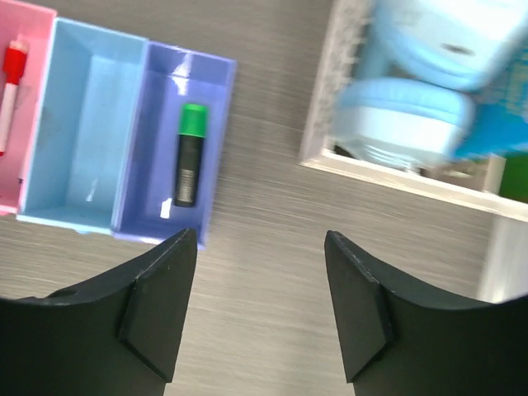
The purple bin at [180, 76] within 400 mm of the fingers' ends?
Yes
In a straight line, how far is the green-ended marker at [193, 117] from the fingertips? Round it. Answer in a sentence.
The distance from the fingertips to the green-ended marker at [193, 117] is 22 cm.
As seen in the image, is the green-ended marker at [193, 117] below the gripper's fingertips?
No.
